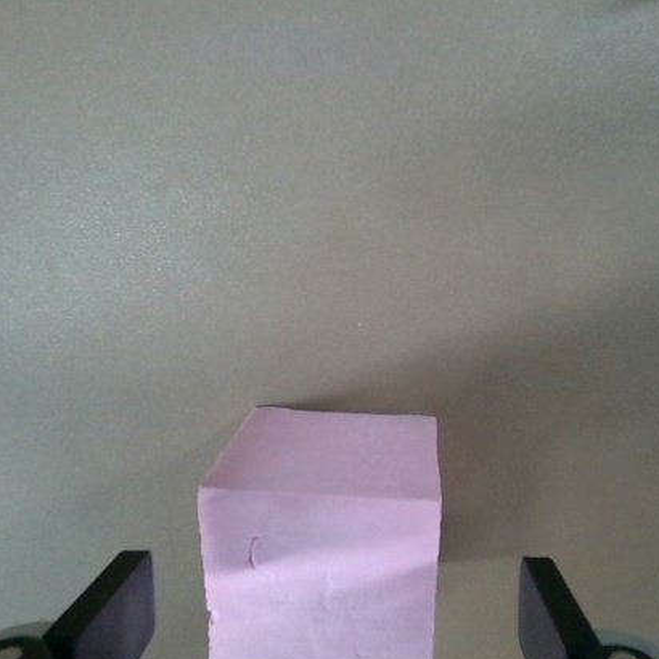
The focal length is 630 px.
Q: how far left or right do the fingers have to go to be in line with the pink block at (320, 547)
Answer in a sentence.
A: The TCP must translate sideways to align with the pink block at (320, 547), by 4 millimetres left.
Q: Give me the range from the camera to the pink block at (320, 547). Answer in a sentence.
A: The estimated depth of the pink block at (320, 547) from the camera is 160 millimetres.
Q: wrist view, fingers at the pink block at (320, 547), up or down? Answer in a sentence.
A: From the wrist cam's viewpoint, getting the tool on the pink block at (320, 547) means going up.
